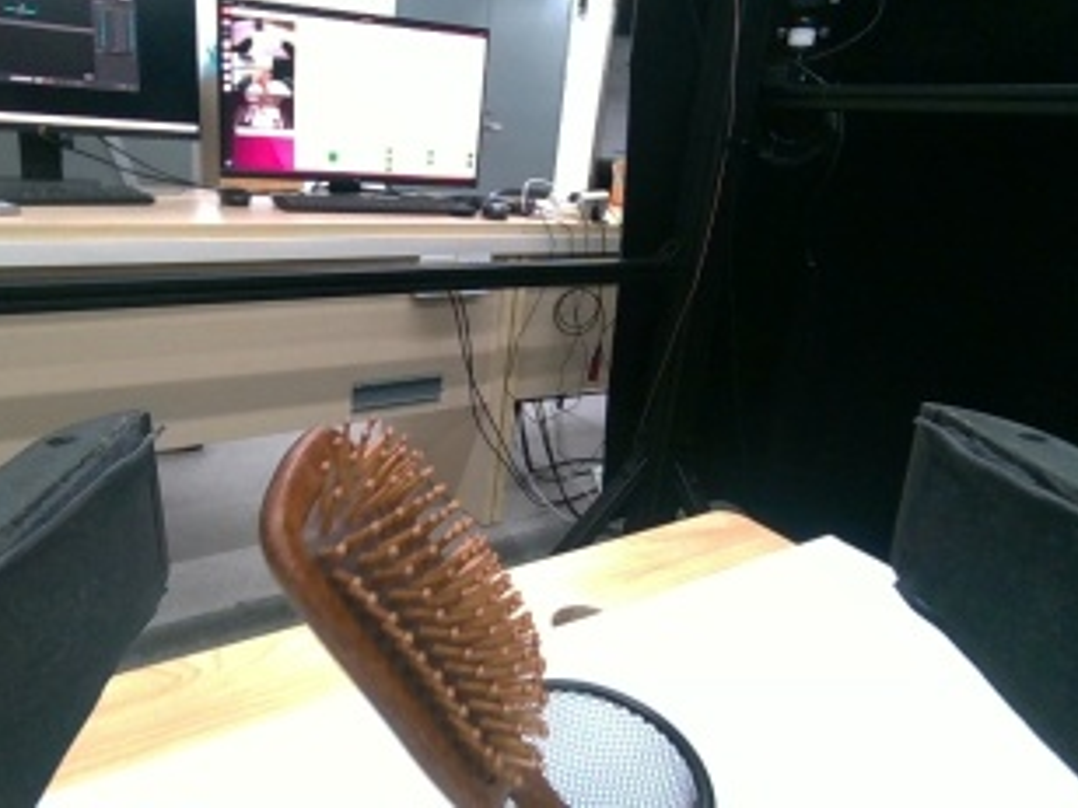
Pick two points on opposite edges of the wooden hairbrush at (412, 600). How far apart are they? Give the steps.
Real span ≈ 12.4 cm
Edges: (293, 449), (542, 765)
Span in the image = √((542 − 293)² + (765 − 449)²) = 402 px
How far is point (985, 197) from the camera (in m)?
1.162
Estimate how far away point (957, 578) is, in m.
0.084
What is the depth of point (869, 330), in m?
1.375
